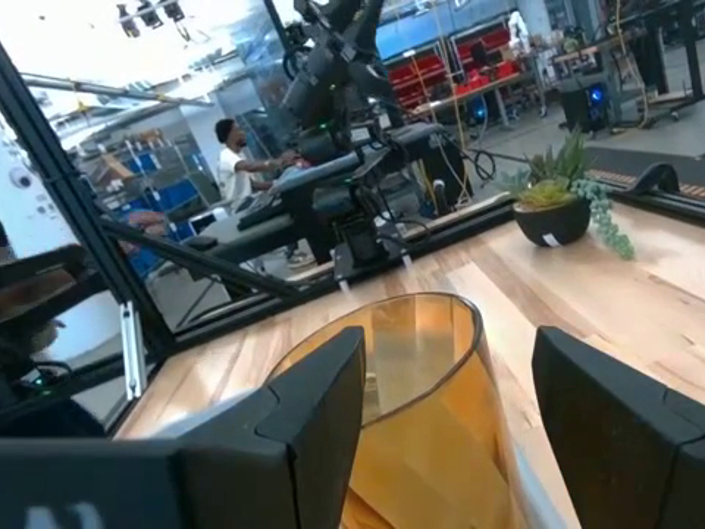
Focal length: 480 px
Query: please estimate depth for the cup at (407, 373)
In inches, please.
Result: 7.6 in.
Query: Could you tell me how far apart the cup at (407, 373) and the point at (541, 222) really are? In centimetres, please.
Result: 45.4 cm.
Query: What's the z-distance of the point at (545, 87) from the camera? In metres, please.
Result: 4.537 m.
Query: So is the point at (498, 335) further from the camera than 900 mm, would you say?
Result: No.
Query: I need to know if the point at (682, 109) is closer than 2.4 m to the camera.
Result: No.
